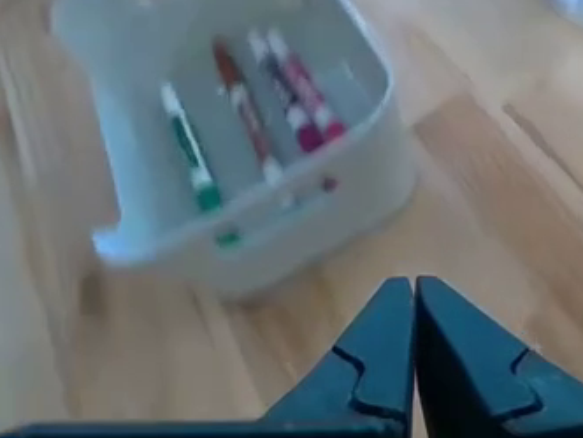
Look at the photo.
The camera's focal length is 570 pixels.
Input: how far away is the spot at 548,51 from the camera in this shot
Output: approximately 28 centimetres
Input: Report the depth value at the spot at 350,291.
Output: approximately 27 centimetres
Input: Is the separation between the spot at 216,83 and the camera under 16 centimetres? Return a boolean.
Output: false
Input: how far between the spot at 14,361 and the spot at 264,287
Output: approximately 15 centimetres
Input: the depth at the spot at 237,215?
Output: approximately 23 centimetres
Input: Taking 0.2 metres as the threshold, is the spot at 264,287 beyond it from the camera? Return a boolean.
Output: true
